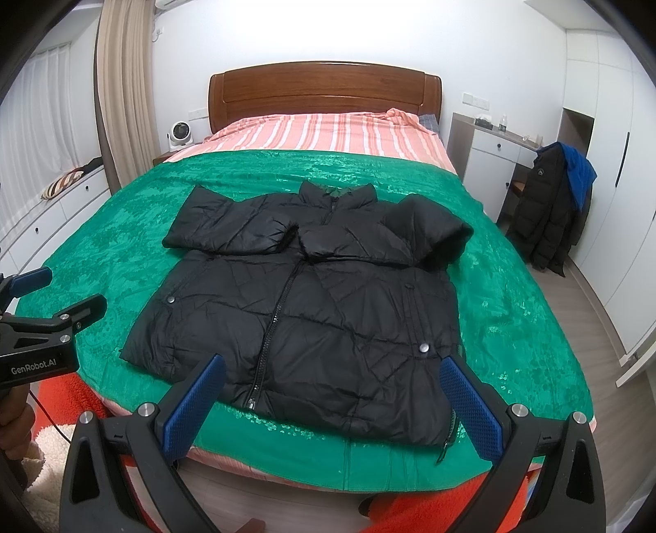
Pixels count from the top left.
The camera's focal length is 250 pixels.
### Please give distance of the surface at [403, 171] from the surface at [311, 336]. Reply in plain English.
The estimated distance from the surface at [311, 336] to the surface at [403, 171] is 94.5 cm.

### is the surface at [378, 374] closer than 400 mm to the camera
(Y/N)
Y

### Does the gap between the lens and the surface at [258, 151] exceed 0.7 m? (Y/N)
Y

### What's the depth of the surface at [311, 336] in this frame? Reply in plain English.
Looking through the camera, the surface at [311, 336] is about 32.4 cm away.

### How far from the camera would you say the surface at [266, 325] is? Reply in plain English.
The surface at [266, 325] sits 33.4 cm from the camera.

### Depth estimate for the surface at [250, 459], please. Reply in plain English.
Looking through the camera, the surface at [250, 459] is about 24.6 cm away.

